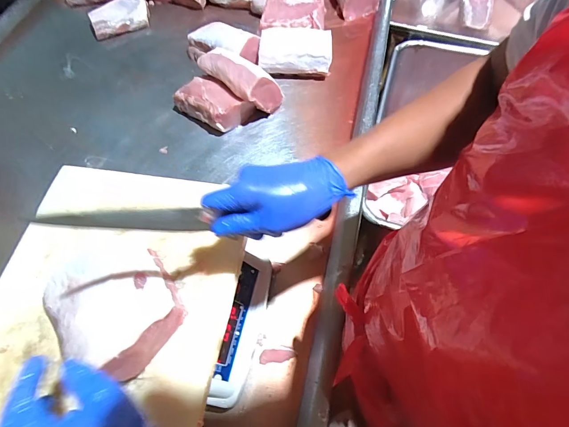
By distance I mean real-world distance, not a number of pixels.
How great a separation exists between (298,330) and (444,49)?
3.191 ft

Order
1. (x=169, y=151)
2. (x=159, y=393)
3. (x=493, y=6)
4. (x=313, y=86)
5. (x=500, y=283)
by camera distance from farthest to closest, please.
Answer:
(x=493, y=6) → (x=313, y=86) → (x=169, y=151) → (x=159, y=393) → (x=500, y=283)

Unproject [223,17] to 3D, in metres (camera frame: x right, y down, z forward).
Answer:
(-0.188, -0.603, 1.033)

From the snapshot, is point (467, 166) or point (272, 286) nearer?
point (467, 166)

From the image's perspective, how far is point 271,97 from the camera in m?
0.754

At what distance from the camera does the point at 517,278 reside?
156 millimetres

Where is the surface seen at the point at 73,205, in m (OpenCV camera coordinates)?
(-0.301, -0.011, 0.480)

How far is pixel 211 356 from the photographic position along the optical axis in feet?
1.287

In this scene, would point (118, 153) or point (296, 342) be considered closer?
point (296, 342)

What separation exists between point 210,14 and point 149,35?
201mm

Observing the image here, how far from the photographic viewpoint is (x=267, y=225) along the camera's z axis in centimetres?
32.4

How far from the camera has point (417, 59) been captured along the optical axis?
1.079m

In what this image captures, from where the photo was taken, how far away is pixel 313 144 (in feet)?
2.421

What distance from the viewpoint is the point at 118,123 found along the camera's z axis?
0.816m

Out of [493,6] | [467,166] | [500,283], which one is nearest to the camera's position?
[500,283]

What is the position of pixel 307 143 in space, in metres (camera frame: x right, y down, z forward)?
(0.051, -0.155, 0.742)

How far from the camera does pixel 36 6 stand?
1.149 meters

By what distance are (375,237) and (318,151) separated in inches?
14.81

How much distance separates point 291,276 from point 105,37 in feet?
2.979

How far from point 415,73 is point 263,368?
105.4cm

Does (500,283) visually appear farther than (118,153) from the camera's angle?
No

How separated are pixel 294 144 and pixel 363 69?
293 millimetres

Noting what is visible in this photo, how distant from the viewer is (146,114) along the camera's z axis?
821mm
